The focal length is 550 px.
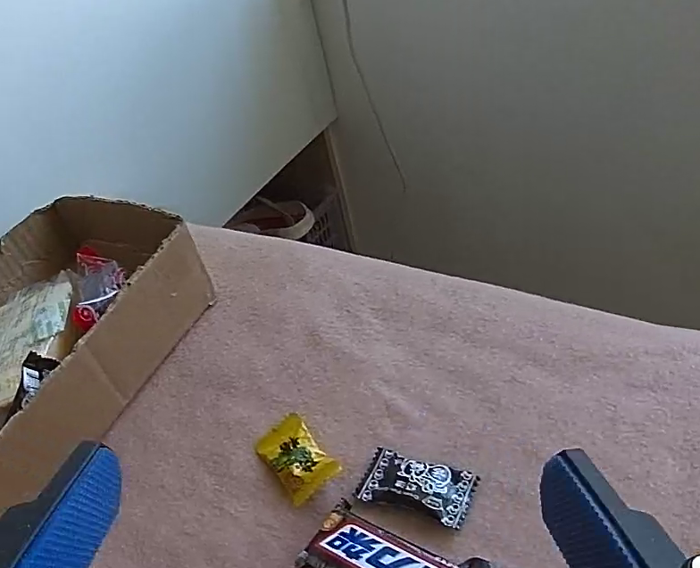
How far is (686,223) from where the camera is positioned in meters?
0.599

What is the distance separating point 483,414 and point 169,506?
161 millimetres

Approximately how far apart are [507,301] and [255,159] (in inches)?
18.25

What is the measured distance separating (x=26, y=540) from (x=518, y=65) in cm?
66.1

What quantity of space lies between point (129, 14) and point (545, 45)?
0.453 meters

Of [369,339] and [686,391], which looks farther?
[369,339]

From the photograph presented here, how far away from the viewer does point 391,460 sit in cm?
24.2

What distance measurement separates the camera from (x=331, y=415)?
273mm

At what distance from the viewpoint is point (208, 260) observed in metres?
0.387

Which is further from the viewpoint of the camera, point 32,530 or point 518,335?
point 518,335

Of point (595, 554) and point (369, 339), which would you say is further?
point (369, 339)

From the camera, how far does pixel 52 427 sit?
245 mm

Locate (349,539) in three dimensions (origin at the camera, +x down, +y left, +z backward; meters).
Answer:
(0.102, -0.001, -0.203)

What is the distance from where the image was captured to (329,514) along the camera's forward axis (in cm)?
23.2

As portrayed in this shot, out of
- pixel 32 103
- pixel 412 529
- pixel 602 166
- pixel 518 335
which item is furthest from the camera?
pixel 602 166

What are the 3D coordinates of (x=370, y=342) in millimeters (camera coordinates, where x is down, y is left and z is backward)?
(32, -12, -303)

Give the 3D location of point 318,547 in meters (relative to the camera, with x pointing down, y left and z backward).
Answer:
(0.105, 0.012, -0.202)

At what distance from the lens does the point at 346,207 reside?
0.898 m

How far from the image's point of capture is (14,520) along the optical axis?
74 mm

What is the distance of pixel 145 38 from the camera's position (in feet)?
1.599

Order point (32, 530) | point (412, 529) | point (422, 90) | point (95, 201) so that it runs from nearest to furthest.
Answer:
point (32, 530) < point (412, 529) < point (95, 201) < point (422, 90)

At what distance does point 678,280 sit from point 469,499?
0.591 meters

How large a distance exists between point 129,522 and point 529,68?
23.99 inches
